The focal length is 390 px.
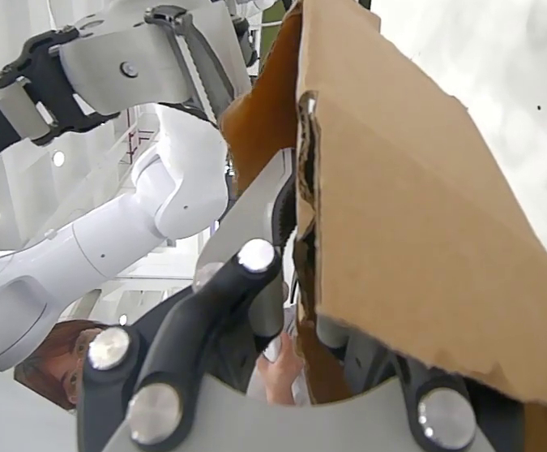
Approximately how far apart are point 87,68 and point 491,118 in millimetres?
283

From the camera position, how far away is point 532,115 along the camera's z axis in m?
0.236

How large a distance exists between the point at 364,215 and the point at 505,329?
35 millimetres

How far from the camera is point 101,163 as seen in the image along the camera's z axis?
6.548m

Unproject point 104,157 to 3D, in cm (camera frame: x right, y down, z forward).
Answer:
(-282.6, -113.8, 661.9)

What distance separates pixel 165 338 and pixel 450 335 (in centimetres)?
4.9

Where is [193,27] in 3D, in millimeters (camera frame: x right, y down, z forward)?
(-36, -83, 156)

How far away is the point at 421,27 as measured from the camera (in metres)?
0.388

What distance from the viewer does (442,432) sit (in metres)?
0.058

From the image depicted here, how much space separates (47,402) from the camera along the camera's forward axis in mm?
421

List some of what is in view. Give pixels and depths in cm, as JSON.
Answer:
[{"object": "creased brown cardboard carton", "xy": [410, 223], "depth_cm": 7.1}]

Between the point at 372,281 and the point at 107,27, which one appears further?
the point at 107,27

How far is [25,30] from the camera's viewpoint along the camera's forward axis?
457.5 cm

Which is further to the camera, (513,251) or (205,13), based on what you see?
(205,13)

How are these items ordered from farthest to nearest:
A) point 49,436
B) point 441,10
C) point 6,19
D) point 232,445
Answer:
point 6,19
point 49,436
point 441,10
point 232,445

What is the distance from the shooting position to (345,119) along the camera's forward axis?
7.4 centimetres

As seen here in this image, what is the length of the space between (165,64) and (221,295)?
129 millimetres

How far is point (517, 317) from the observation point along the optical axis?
0.240 feet
